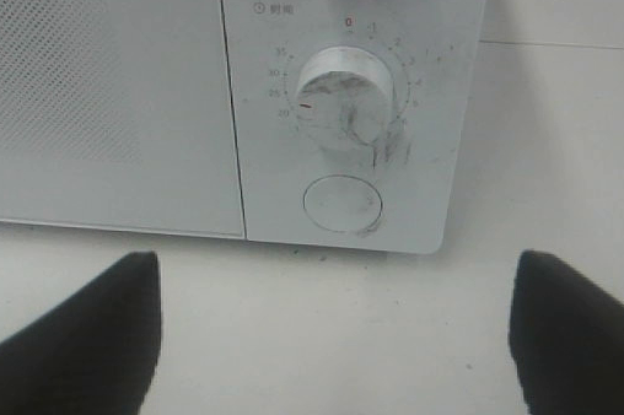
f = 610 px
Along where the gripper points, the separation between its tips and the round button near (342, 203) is 5.7 inches.
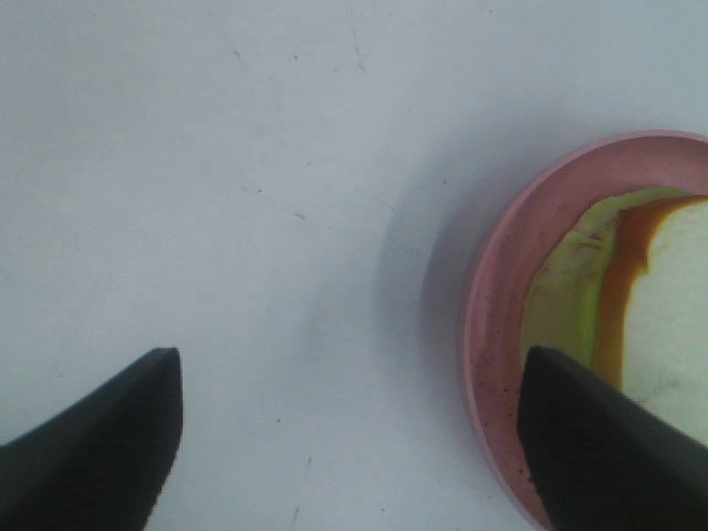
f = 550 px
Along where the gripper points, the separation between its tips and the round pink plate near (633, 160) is 6.5 inches.
